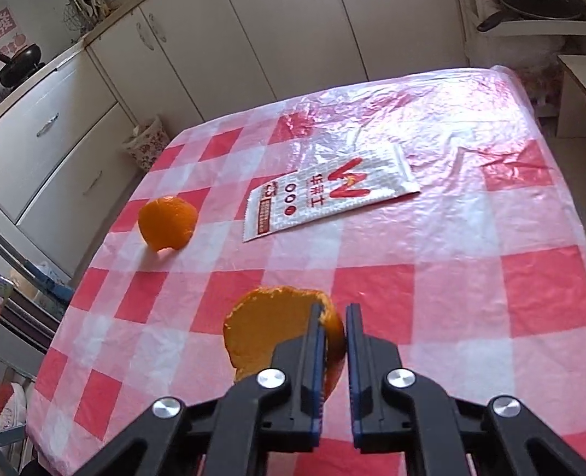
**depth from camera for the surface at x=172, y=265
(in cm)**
30.8

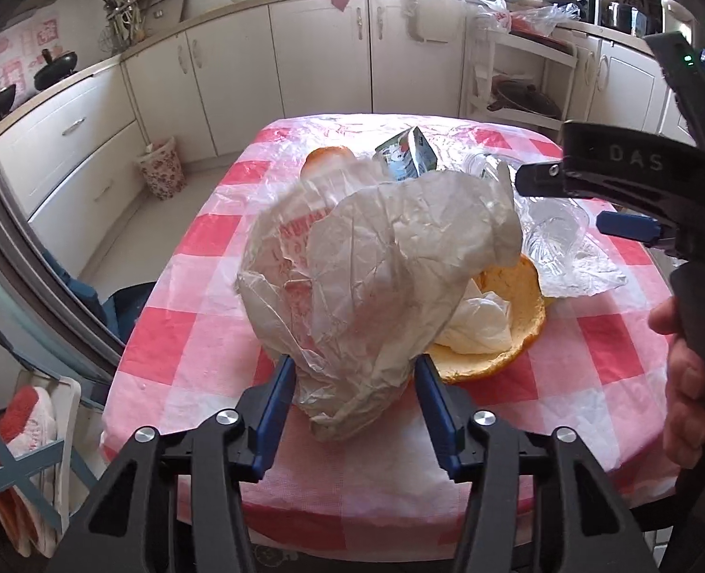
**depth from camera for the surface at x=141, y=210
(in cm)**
111.4

